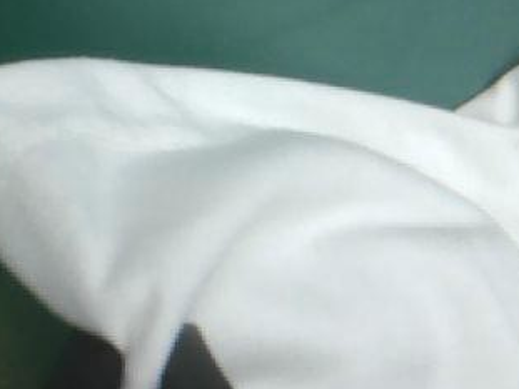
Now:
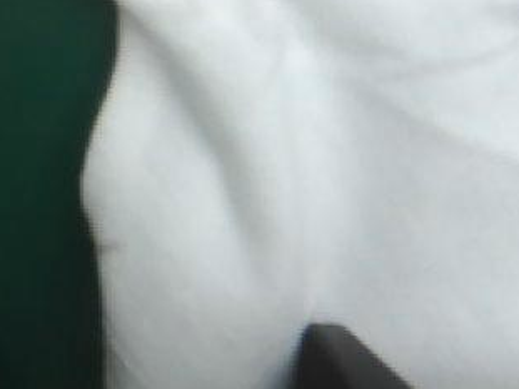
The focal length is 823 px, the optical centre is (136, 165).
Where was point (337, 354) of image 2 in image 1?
on the gripper
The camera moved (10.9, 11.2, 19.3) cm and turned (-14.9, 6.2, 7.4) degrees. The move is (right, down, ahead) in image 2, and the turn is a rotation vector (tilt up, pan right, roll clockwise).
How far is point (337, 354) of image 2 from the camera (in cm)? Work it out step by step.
Same point in image 1: it moves with the camera, so can't triangulate
Depth by eye ≈ 10.5 cm
